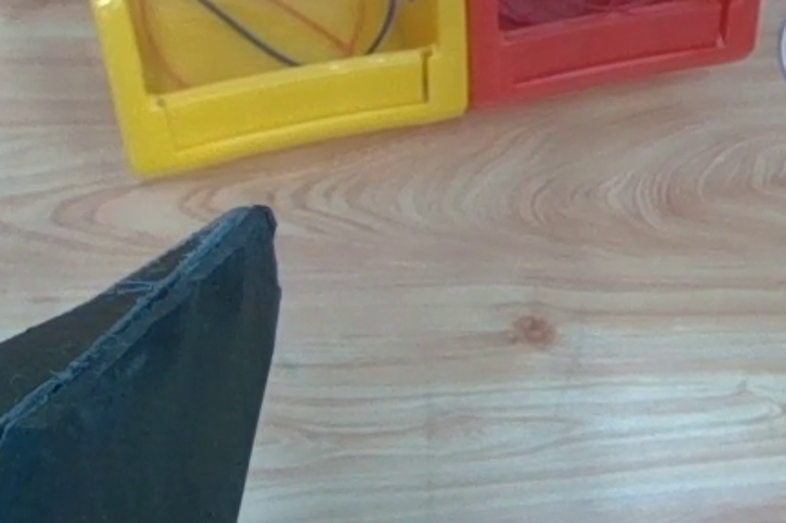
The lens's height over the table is 42.4 centimeters.
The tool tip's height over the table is 28.4 centimeters.
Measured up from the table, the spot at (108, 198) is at 0.0 centimeters.
